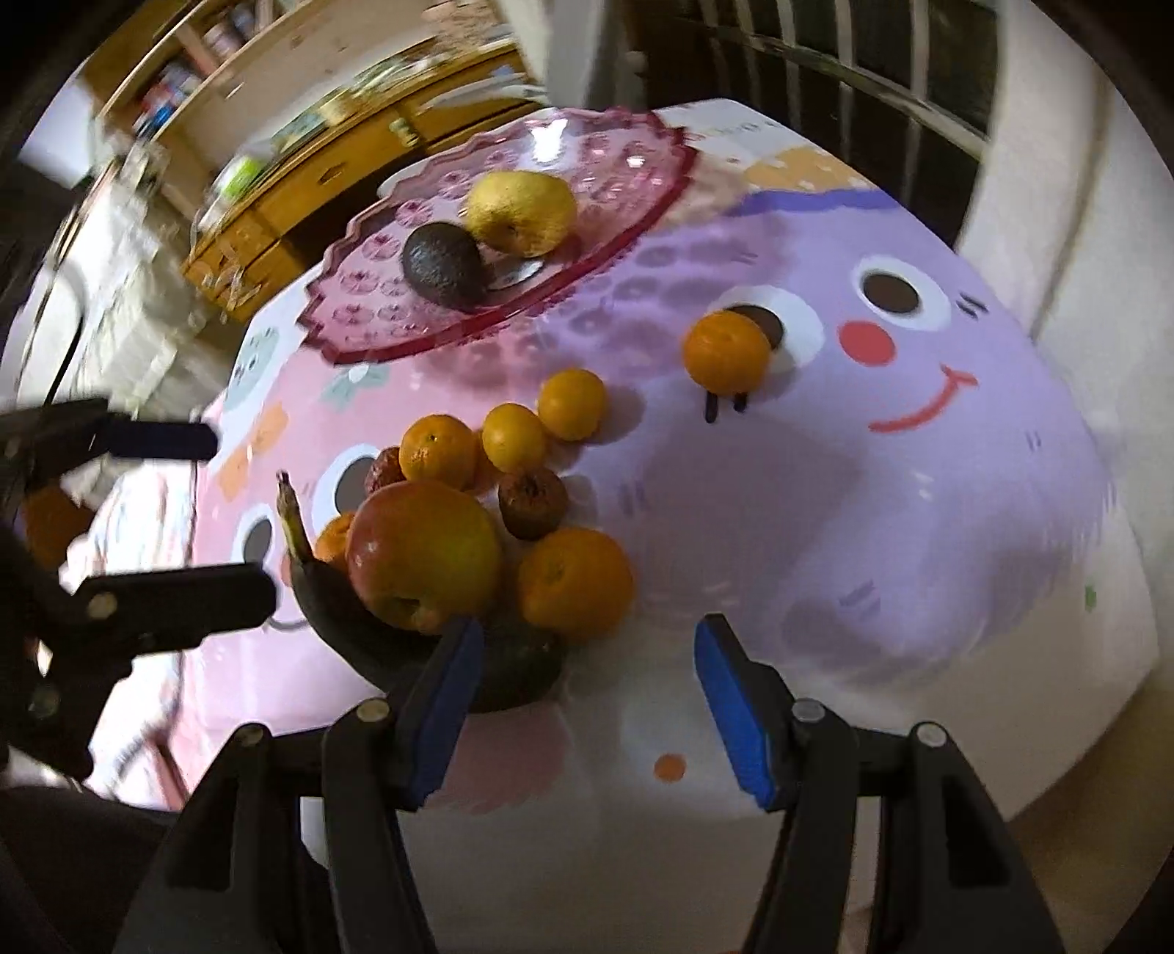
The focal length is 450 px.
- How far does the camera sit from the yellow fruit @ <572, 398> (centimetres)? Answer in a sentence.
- The z-distance from the camera to the yellow fruit @ <572, 398> is 19.9 cm.
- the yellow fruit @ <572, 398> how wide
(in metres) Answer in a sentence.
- A grasp on the yellow fruit @ <572, 398> requires a jaw opening of about 0.032 m.
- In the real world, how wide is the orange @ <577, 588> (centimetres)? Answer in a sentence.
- For the orange @ <577, 588>, the width is 4.5 cm.
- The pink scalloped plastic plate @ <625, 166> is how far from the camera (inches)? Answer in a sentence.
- The range from the camera to the pink scalloped plastic plate @ <625, 166> is 9.8 in.
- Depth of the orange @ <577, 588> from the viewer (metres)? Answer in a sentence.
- Looking through the camera, the orange @ <577, 588> is about 0.160 m away.
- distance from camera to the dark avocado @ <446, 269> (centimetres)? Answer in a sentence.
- The range from the camera to the dark avocado @ <446, 269> is 24.6 cm.
